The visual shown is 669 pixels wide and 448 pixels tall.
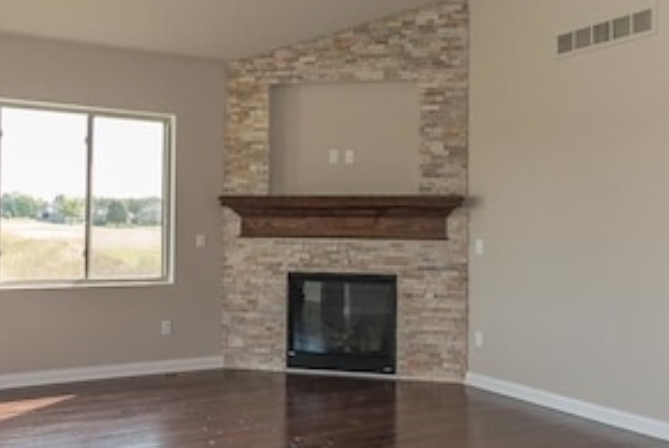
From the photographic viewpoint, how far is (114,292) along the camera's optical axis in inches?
259

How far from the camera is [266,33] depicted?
21.9ft

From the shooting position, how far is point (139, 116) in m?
6.78

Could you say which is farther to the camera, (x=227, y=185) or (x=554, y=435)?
(x=227, y=185)

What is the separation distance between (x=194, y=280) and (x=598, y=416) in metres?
3.66

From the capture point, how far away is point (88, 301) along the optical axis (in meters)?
6.45

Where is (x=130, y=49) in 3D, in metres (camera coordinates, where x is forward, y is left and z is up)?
(6.64, 1.76, 1.50)

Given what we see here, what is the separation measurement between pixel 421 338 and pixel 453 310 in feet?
1.24

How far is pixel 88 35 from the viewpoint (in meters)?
6.30

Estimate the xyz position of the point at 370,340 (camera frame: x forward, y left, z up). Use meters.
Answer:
(6.83, -0.32, -1.06)

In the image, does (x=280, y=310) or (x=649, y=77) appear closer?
(x=649, y=77)

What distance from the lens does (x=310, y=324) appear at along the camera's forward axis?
6.98m

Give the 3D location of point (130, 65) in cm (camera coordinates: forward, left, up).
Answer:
(667, 177, 137)

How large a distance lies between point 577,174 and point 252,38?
307 cm

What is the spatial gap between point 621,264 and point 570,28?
5.73ft

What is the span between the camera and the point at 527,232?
19.3 feet

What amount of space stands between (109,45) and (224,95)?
1122 mm

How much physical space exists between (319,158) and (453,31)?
167 cm

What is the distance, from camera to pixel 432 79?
6683 mm

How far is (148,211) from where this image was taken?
6863mm

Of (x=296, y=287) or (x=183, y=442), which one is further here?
(x=296, y=287)
